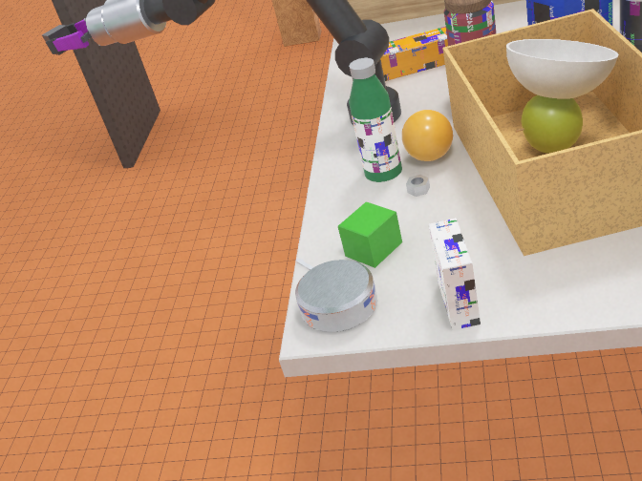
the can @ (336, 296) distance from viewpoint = 86 centimetres
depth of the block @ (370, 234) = 91 centimetres
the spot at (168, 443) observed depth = 187 centimetres
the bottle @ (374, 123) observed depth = 102 centimetres
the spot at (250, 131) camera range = 295 centimetres
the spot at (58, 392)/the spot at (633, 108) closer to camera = the spot at (633, 108)
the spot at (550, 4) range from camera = 110 centimetres
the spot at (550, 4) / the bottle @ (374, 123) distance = 31 centimetres
